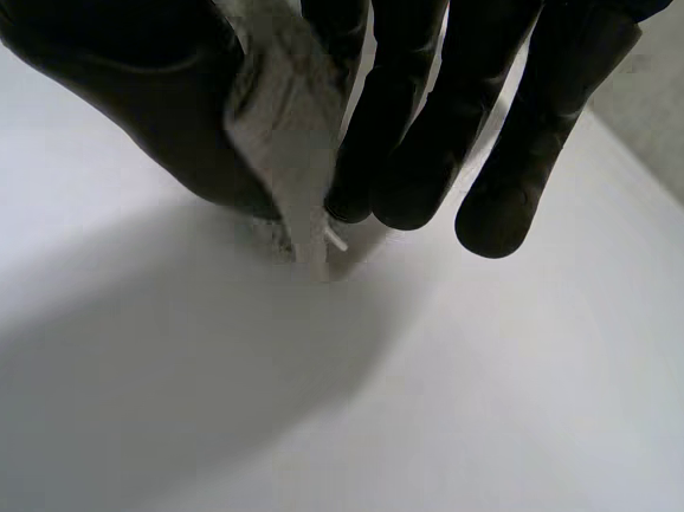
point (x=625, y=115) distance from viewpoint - 60.0 cm
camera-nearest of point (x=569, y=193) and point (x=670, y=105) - point (x=569, y=193)
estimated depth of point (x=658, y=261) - 45.3 cm
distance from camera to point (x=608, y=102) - 60.7 cm
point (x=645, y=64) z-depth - 57.1 cm
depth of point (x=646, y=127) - 59.0 cm
